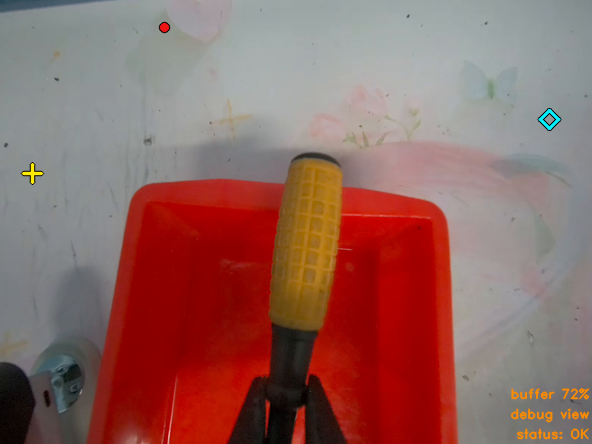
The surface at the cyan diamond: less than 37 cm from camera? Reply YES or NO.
YES
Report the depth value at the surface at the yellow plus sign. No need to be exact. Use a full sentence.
The surface at the yellow plus sign sits 17 cm from the camera.
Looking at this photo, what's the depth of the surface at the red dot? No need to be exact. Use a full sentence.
The scene depth at the surface at the red dot is 21 cm.
